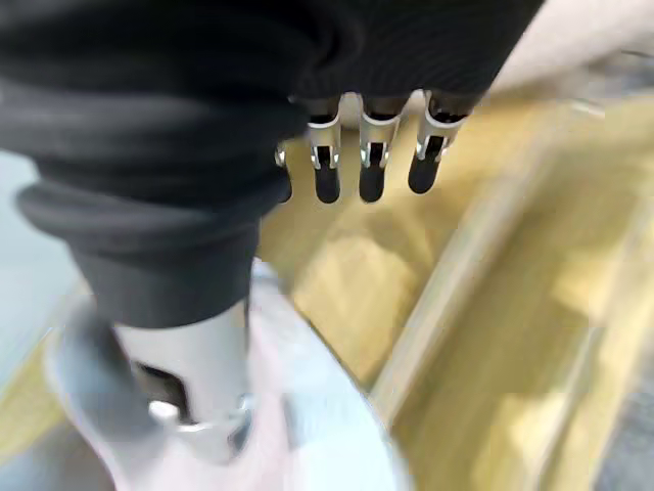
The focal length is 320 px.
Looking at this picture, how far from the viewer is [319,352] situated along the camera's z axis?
14.6cm

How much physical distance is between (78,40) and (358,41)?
40mm

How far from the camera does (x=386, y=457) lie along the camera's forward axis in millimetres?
113

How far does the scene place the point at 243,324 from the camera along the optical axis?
0.211ft

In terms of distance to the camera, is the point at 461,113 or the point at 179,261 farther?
the point at 461,113

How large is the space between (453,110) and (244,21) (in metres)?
0.086

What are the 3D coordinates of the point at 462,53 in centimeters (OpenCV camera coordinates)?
(2.9, -3.9, 6.1)

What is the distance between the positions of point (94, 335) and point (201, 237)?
0.102 metres

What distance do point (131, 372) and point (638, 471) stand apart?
1.336 feet

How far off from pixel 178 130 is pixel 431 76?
5.3 cm

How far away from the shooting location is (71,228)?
1.89 inches

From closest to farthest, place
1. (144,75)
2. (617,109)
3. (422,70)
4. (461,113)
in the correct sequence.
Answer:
(144,75), (422,70), (461,113), (617,109)

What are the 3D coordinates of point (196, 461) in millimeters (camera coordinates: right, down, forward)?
(-44, 77, 122)

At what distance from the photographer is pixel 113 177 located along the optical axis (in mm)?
47

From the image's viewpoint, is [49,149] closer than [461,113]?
Yes

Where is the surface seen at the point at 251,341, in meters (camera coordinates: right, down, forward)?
(-0.025, 0.034, 0.134)

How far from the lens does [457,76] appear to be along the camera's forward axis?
68 millimetres

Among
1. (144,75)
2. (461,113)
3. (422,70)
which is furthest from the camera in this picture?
(461,113)

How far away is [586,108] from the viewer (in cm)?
18.0

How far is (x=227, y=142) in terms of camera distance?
0.048 m

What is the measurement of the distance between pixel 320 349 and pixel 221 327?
97 millimetres

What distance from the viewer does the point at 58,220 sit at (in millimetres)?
48
